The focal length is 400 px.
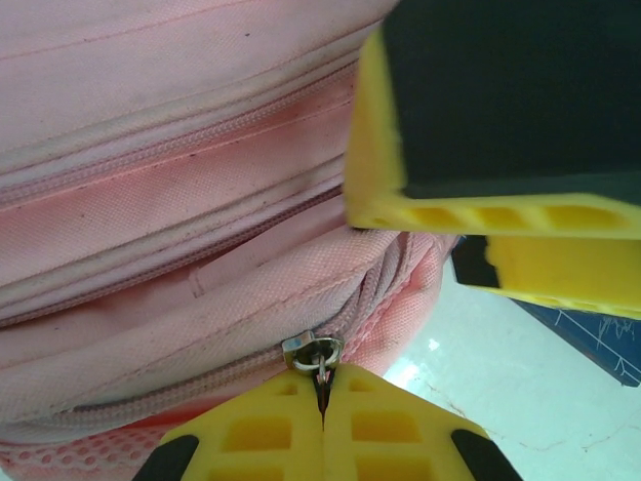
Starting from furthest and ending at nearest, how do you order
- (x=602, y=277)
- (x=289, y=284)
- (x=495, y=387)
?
(x=495, y=387)
(x=602, y=277)
(x=289, y=284)

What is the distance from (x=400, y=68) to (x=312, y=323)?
5.8 cm

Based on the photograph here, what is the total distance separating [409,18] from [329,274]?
54 mm

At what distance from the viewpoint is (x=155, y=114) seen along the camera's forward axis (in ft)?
0.350

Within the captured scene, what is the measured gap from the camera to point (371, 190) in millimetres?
71

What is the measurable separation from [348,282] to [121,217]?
0.199ft

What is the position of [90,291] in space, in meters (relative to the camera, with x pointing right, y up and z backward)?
(-0.059, -0.013, -0.103)

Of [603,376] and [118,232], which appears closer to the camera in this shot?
[118,232]

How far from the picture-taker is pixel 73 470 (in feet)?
0.307

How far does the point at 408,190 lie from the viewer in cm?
6.2

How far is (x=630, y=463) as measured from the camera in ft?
0.761

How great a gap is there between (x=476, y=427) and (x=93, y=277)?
0.094 metres

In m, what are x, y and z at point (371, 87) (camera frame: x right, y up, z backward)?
(0.009, 0.028, -0.073)

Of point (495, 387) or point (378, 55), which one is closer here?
point (378, 55)

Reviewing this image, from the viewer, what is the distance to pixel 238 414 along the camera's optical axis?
70mm

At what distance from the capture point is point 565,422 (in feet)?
0.732

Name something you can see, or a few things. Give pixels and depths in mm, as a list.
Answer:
- metal slider [312,351]: 93 mm

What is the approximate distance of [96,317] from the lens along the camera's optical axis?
4.02 inches
